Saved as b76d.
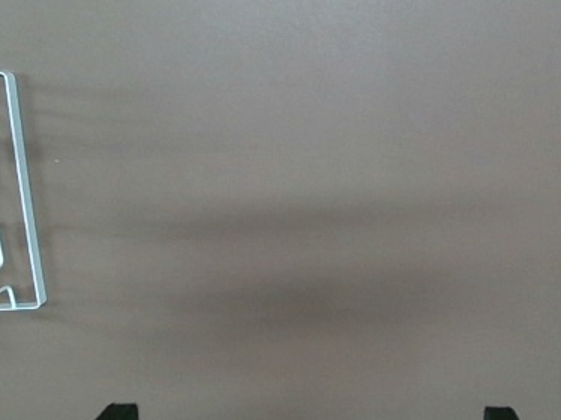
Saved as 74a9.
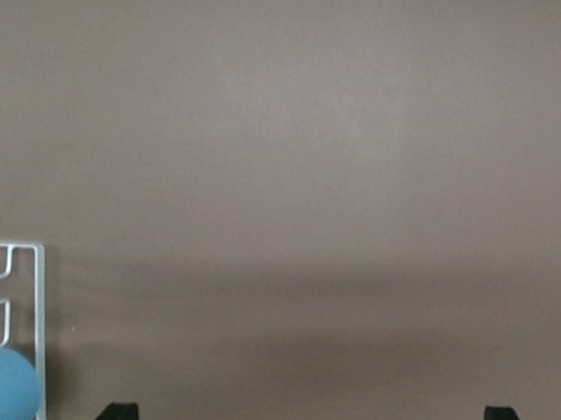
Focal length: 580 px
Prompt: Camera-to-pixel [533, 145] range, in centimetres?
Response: 52.5 cm

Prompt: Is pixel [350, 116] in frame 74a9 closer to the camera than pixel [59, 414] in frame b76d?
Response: Yes

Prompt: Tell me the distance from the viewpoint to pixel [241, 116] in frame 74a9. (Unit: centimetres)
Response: 55.5 cm

